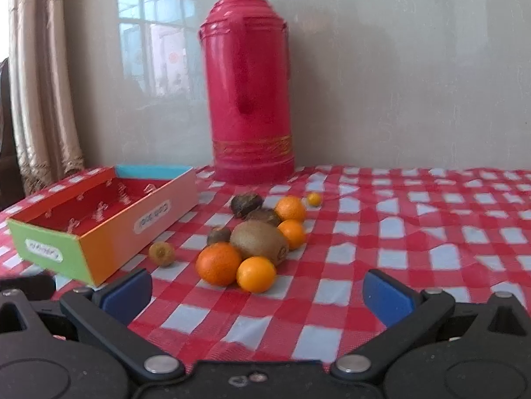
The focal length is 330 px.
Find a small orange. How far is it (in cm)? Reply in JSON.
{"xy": [256, 273], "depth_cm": 27.2}
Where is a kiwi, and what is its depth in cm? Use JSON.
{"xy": [253, 237], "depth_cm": 30.1}
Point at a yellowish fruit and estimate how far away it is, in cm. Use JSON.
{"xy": [292, 229], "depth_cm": 33.7}
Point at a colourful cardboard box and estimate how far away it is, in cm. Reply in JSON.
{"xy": [61, 243], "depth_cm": 28.5}
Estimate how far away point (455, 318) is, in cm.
7.4
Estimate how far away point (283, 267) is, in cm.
31.7
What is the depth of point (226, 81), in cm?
49.9
